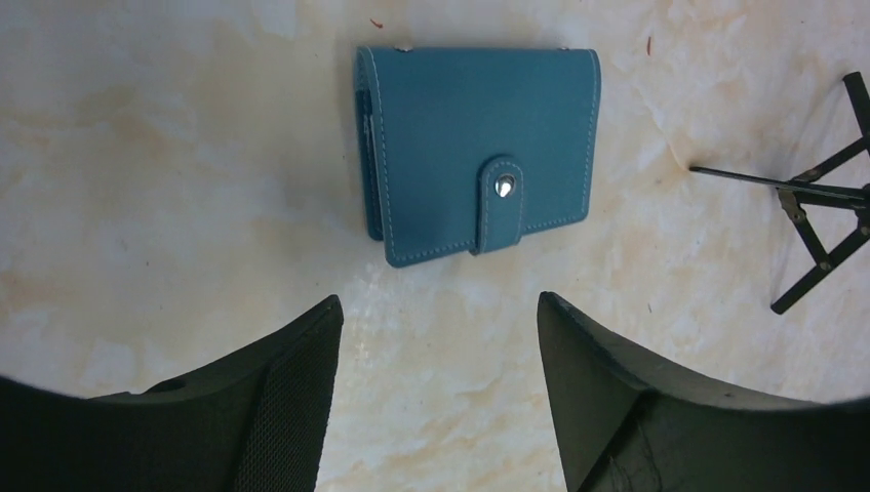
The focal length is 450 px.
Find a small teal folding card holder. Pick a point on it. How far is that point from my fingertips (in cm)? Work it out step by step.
Where the fingertips would meet: pixel (442, 303), depth ~ 14.9 cm
Small teal folding card holder: pixel (478, 117), depth ~ 17.0 cm
Ahead = object depth - fingertip depth = 17.0 - 14.9 = 2.1 cm
Right of the fingertips ~ 1.4 cm
Down from the fingertips ~ -6.9 cm
Distance = sqrt(ahead**2 + right**2 + down**2) = sqrt(2.1**2 + 1.4**2 + (-6.9)**2) = 7.3 cm
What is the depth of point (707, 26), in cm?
24.7
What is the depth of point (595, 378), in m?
0.092
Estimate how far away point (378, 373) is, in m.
0.197
